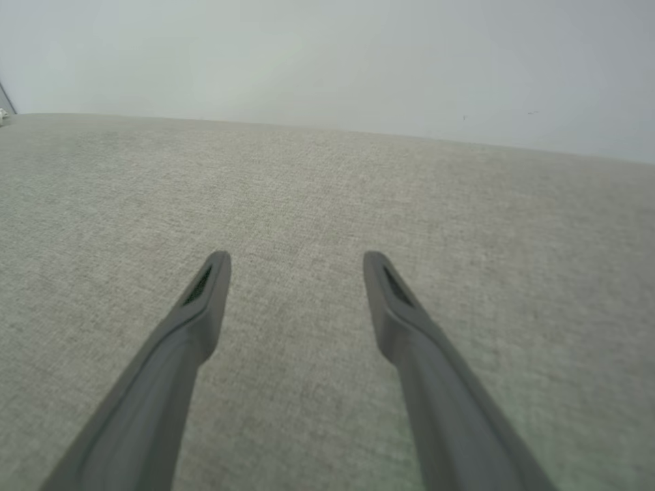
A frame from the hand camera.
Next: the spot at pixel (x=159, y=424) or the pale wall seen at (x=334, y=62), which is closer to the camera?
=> The spot at pixel (x=159, y=424)
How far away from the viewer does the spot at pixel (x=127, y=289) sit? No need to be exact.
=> 13 centimetres
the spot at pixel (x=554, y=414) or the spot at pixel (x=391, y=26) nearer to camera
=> The spot at pixel (x=554, y=414)
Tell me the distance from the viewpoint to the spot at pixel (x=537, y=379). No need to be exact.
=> 10 centimetres
